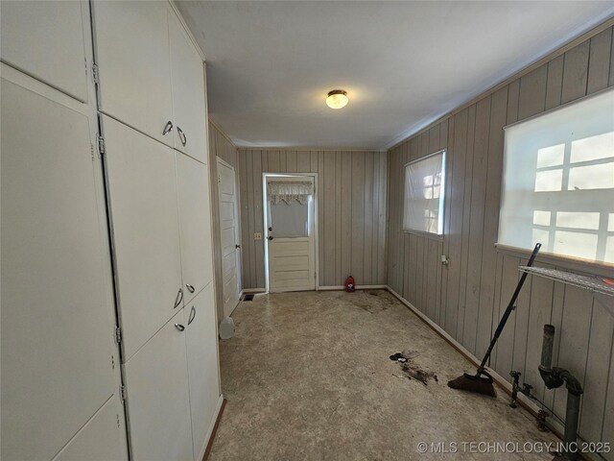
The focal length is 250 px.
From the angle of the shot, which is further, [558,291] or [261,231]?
[261,231]

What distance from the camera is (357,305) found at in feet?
12.6

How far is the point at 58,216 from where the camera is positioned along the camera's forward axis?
60 centimetres

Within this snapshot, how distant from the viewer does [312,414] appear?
1.83m

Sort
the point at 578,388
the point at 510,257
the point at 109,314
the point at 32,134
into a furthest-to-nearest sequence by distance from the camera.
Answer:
the point at 510,257, the point at 578,388, the point at 109,314, the point at 32,134

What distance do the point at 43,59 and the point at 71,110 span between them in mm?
116

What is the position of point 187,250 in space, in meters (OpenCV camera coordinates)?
(-0.65, 0.11, 1.36)

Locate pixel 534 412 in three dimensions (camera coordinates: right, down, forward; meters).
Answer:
(1.64, 1.31, 1.79)

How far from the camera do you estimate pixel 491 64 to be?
1.80 metres

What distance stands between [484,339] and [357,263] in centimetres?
248

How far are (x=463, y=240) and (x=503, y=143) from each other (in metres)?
0.95

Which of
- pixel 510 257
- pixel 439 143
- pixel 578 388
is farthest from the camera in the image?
pixel 439 143

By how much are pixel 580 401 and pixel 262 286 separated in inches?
154

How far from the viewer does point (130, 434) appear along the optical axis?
33.6 inches

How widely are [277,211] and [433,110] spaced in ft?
9.01

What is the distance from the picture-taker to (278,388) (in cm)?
210

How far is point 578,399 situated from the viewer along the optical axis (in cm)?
142

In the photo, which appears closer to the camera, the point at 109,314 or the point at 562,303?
the point at 109,314

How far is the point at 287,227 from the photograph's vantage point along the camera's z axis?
448 cm

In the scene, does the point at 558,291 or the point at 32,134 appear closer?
the point at 32,134

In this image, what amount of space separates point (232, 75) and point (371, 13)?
1099 mm

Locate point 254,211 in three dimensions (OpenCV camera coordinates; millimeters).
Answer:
(-922, -330, 4387)

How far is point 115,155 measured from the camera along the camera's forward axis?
2.65 feet
